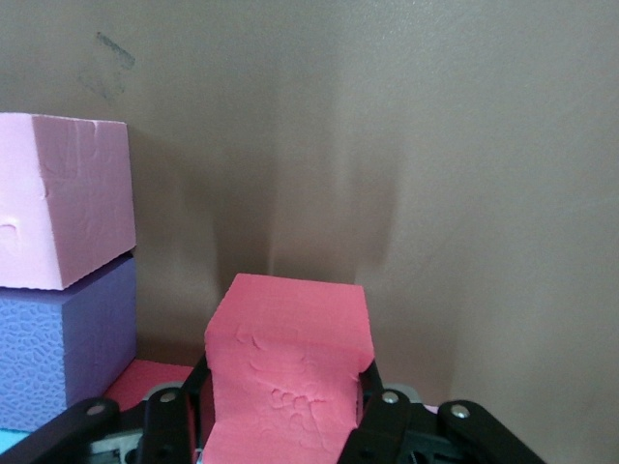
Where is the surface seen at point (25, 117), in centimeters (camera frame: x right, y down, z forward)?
(-9.5, -3.9, 12.3)

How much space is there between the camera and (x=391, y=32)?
165 mm

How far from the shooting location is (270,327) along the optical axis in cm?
13.5

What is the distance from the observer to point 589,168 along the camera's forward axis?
0.584ft

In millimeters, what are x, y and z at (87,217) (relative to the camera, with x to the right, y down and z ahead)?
(-93, -7, 153)

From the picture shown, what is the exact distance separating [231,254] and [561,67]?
17.8 cm

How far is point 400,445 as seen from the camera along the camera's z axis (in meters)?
0.088

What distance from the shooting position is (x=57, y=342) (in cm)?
14.2

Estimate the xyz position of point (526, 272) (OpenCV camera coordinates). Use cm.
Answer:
(11.0, 1.9, 19.2)

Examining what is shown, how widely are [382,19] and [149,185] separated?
134 millimetres

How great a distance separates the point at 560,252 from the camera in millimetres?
189

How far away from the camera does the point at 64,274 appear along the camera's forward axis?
0.460 feet

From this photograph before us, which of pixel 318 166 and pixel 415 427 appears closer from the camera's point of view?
pixel 415 427

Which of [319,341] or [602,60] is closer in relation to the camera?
[319,341]

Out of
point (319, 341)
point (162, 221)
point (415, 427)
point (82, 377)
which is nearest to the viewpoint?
point (415, 427)

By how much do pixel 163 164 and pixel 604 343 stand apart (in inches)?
9.84

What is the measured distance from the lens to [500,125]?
174 mm

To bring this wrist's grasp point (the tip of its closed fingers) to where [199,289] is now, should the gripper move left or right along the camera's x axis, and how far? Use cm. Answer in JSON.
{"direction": "left", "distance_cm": 5.0}

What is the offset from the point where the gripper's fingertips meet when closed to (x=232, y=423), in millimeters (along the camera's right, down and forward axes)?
(-20, 8, -25)

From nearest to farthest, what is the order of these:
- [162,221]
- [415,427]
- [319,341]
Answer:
[415,427] → [319,341] → [162,221]

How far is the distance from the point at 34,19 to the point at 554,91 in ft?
0.782

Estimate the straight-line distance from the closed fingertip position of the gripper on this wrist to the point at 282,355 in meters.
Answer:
0.039

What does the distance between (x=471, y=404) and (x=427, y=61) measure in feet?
0.464

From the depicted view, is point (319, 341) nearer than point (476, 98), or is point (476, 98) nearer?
point (319, 341)

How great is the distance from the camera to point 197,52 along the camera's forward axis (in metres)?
0.170

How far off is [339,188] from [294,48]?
0.220 ft

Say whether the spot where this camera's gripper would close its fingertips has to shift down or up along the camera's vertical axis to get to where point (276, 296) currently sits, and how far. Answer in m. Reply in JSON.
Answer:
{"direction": "up", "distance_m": 0.037}
